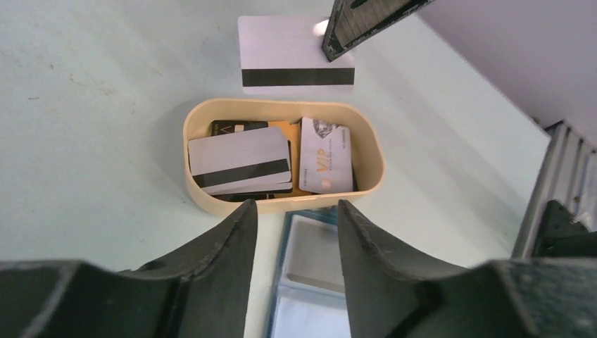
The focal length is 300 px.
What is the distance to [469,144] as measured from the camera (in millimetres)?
432

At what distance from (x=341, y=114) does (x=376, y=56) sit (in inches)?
6.86

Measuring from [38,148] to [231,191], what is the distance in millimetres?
157

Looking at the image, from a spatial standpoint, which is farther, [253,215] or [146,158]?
[146,158]

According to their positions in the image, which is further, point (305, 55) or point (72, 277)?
point (305, 55)

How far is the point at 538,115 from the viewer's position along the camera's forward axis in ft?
1.88

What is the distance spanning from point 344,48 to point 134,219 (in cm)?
21.0

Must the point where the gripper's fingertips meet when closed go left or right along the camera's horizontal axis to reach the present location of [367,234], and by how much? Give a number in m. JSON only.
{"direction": "right", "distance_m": 0.023}

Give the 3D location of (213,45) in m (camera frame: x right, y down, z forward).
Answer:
(-0.100, -0.144, 0.349)

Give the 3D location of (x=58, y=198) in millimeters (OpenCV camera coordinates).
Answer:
(-187, 22, 232)

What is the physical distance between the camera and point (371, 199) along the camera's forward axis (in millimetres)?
333

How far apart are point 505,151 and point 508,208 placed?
0.10 meters

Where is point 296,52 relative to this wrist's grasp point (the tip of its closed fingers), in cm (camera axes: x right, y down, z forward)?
(-0.1, -10.3, 7.1)

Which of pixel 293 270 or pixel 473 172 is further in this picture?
pixel 473 172

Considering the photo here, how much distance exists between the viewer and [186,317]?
0.06m

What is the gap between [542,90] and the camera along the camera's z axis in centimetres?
54.4

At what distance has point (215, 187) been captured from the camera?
0.852 ft

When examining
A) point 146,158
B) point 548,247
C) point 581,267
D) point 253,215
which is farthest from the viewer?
point 548,247

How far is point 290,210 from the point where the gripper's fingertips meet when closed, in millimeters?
138

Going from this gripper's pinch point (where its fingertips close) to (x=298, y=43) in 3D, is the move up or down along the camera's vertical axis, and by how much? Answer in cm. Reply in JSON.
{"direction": "up", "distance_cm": 11.0}

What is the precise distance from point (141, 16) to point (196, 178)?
0.21 meters

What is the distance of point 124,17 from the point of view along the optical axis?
1.061ft

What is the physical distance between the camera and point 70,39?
0.956ft

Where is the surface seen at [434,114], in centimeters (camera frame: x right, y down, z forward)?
(19.2, -8.0, 43.3)

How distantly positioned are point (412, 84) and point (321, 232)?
284mm

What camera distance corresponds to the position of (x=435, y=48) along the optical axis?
20.07 inches

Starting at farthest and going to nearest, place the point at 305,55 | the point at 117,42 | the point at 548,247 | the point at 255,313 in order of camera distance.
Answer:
the point at 548,247
the point at 117,42
the point at 255,313
the point at 305,55
